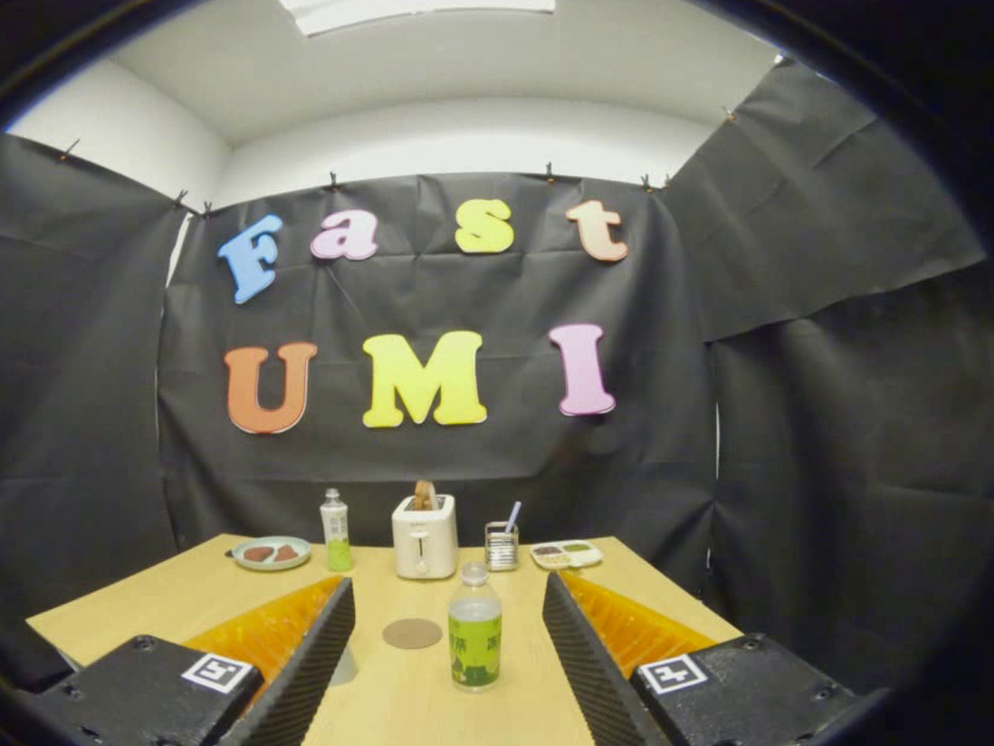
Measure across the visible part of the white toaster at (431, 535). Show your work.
Real span ≈ 12.5 cm
Edge pixels: (394, 539), (456, 534)
Span in the image = √((456 − 394)² + (539 − 534)²) = 62 px
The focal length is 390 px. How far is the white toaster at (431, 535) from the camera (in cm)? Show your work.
Distance = focal length × real span ÷ span in the image = 390 × 12.5 ÷ 62 = 78.6 cm
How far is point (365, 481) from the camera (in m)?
1.030
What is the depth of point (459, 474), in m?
1.029
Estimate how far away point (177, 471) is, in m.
1.033
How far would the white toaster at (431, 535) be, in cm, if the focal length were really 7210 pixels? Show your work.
Distance = focal length × real span ÷ span in the image = 7210 × 12.5 ÷ 62 = 1453.6 cm
